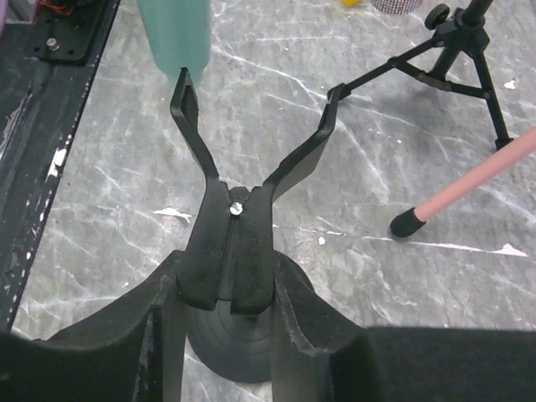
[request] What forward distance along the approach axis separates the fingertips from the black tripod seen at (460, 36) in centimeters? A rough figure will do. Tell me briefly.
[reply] Roughly 24 cm.
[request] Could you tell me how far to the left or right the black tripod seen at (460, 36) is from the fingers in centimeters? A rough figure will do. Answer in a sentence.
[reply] I'd say 18 cm to the right.
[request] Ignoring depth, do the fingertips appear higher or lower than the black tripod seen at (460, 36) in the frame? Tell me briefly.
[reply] The fingertips are lower in the frame.
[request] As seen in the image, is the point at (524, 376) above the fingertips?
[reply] No.
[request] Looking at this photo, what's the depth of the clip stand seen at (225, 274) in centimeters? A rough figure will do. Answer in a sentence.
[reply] It's roughly 12 cm from the lens.
